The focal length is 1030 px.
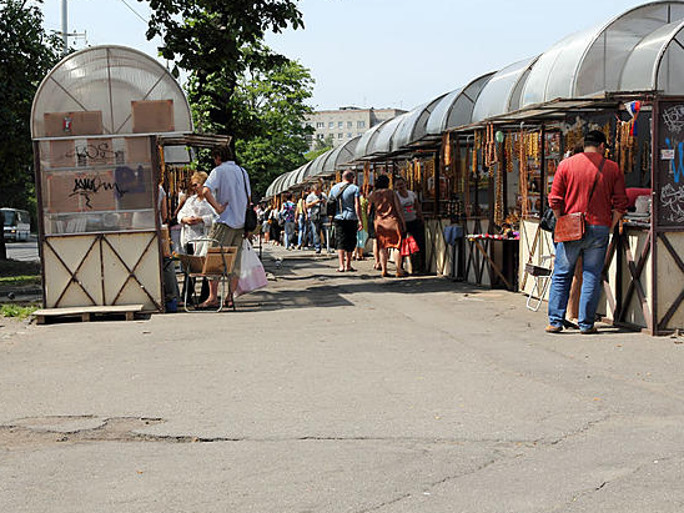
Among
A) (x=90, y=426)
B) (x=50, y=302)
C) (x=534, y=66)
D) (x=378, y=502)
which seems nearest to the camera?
(x=378, y=502)

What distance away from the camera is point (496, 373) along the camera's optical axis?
29.7 ft

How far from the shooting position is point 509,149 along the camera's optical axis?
16942mm

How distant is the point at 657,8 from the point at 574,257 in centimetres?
597

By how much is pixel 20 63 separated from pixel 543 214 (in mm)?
16985

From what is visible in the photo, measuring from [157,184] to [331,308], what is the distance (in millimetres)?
3038

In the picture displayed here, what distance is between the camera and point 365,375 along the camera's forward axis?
9.06 meters

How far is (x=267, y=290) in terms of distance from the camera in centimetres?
1859

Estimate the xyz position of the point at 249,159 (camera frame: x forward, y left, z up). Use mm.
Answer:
(75243, 6796, 7118)

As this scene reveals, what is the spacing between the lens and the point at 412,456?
6139 mm

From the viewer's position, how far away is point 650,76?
13871 millimetres

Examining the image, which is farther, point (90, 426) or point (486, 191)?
point (486, 191)

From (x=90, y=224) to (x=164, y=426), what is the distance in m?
7.85

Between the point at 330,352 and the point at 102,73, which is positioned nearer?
the point at 330,352

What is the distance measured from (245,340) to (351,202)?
1143 centimetres

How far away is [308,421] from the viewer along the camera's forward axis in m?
7.18

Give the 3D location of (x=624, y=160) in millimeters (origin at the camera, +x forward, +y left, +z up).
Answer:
(13693, -3692, 1258)

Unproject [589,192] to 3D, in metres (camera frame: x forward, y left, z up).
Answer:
(11.48, -2.72, 0.70)

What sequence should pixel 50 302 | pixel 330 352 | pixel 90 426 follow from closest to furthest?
pixel 90 426, pixel 330 352, pixel 50 302

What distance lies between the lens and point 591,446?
638cm

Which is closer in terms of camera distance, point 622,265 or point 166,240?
point 622,265

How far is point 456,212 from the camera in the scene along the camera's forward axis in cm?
2042

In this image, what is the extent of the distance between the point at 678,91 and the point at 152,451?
9.39 meters
